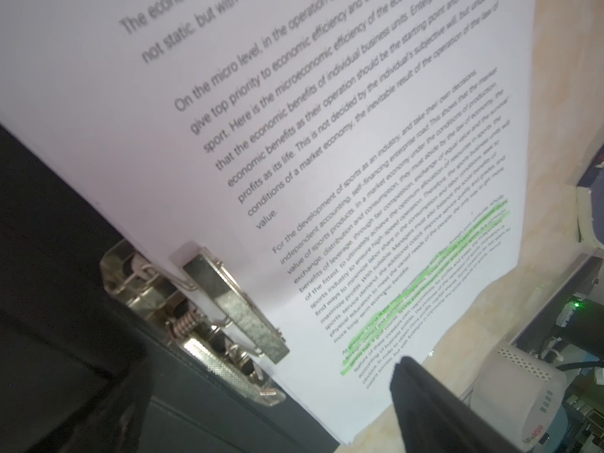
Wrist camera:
- the clip @ (x=232, y=310) distance to camera (inches): 3.9
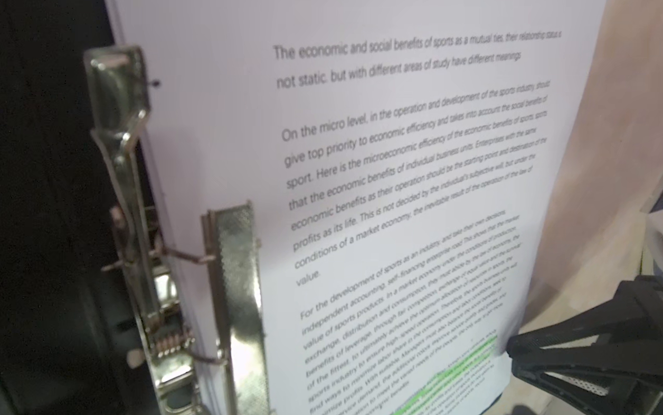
- the metal spine clip @ (x=238, y=335) distance to camera (inches): 3.2
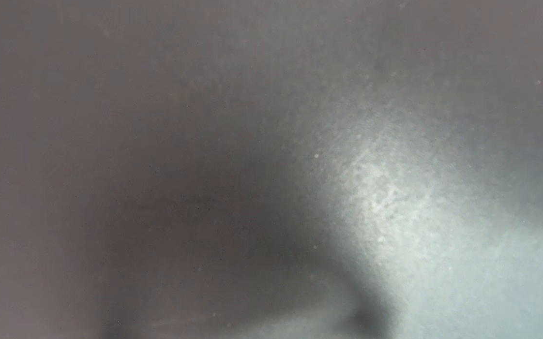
- point (x=384, y=59) distance to camera (inches): 2.9
